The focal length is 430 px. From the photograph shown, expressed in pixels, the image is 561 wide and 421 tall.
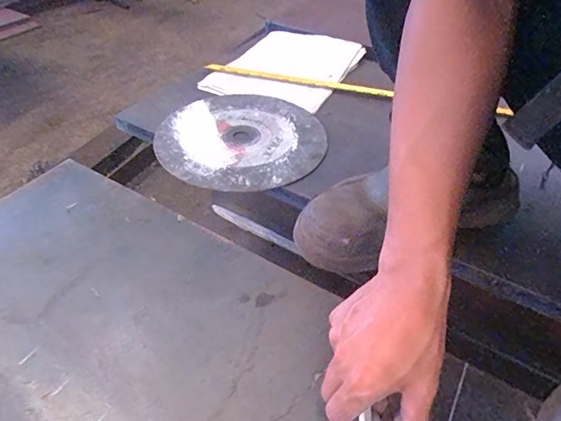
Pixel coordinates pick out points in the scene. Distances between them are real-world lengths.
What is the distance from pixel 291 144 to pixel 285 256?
14.55 inches

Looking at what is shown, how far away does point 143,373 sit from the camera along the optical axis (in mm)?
403

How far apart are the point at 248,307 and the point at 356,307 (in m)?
0.142

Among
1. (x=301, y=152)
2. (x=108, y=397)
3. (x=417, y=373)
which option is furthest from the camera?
(x=301, y=152)

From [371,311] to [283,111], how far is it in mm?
437

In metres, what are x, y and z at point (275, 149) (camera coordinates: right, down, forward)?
(-0.007, -0.091, 0.630)

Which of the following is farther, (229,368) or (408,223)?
(229,368)

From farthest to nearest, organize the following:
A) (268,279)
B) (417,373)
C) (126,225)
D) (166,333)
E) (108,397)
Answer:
1. (126,225)
2. (268,279)
3. (166,333)
4. (108,397)
5. (417,373)

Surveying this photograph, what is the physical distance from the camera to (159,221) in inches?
21.69

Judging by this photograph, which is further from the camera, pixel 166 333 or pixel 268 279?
pixel 268 279

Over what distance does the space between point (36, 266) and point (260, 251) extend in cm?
54.0

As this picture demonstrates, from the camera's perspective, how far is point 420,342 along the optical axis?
1.069ft

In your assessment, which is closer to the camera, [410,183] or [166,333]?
[410,183]

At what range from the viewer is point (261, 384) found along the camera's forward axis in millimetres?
401

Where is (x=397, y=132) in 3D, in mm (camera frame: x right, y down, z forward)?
(95, -64, 350)

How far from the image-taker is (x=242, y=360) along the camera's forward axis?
1.364ft

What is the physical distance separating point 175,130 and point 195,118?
0.153 ft

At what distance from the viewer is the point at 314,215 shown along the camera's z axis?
1.551 ft

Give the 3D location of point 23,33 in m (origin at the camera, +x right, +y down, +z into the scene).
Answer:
(-1.181, -0.811, 1.885)

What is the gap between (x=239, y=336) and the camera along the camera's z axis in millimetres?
433

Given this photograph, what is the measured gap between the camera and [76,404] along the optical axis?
37.9 cm

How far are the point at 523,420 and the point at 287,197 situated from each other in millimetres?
340

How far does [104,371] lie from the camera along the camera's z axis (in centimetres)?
40.1
